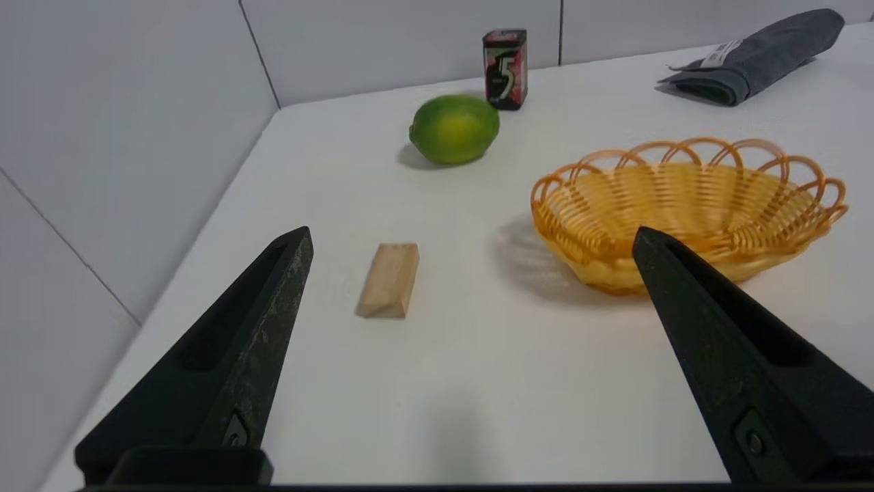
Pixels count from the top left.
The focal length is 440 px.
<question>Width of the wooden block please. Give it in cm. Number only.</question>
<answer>3.4</answer>
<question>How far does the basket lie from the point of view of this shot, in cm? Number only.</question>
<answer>31.6</answer>
